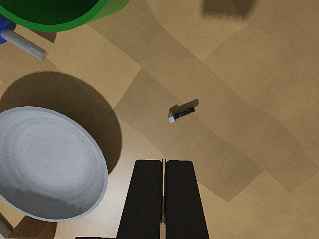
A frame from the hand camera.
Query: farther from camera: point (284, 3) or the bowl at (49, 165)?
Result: the bowl at (49, 165)
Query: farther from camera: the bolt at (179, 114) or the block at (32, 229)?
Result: the block
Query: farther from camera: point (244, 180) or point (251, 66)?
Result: point (244, 180)
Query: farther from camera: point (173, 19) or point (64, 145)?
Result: point (64, 145)
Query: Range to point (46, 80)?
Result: roughly 20.0cm
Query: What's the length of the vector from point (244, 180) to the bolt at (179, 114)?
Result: roughly 8.6cm
